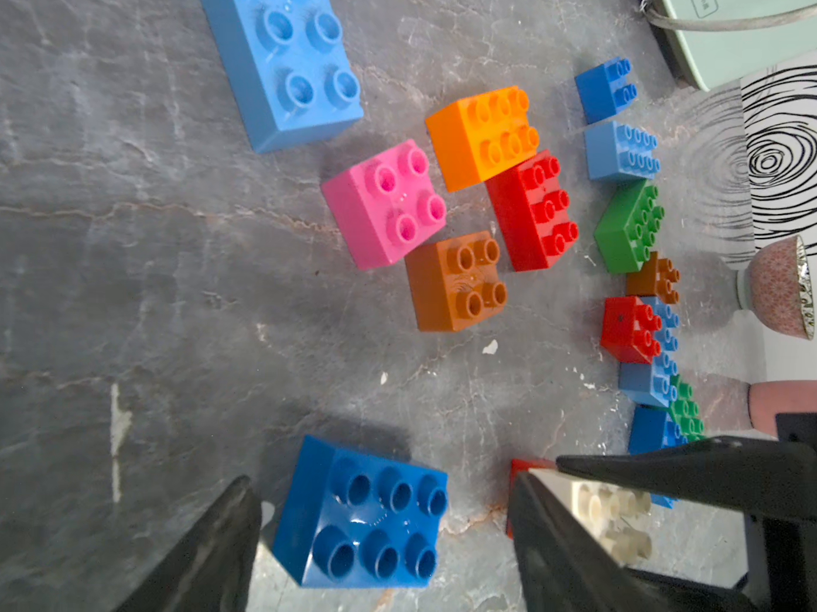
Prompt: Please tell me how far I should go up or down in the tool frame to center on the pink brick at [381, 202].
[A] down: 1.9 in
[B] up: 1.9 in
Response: [B]

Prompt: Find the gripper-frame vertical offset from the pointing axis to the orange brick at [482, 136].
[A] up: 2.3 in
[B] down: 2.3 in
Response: [A]

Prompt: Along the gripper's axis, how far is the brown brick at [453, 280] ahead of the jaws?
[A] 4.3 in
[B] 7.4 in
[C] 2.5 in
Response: [C]

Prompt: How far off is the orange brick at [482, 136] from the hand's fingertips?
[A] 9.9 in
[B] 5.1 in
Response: [B]

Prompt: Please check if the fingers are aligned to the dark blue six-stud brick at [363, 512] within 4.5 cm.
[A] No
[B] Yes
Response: [B]

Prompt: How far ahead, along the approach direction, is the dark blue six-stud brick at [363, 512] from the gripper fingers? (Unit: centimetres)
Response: 0.6 cm

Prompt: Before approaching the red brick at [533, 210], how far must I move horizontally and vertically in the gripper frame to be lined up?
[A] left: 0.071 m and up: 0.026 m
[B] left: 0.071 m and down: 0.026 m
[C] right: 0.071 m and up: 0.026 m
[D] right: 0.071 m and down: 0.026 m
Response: [C]

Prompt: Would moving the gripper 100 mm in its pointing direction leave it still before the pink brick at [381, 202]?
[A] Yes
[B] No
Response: [B]

